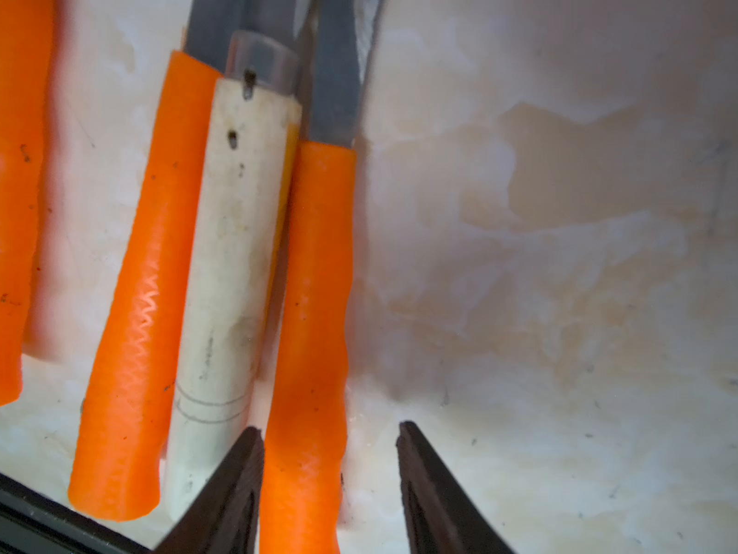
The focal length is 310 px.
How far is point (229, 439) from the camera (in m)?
0.10
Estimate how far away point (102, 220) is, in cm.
10.2
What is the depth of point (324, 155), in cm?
7.9
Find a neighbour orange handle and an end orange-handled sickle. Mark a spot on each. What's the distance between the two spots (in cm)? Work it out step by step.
Neighbour orange handle: at (306, 439), depth ≈ 9.4 cm
End orange-handled sickle: at (127, 406), depth ≈ 9.8 cm
Gap in the image plane ≈ 5.7 cm
Depth gap = 9.8 - 9.4 = 0.4 cm
Total distance = √(gap in the image plane² + depth gap²) = √(5.7² + 0.4²) = 5.7 cm
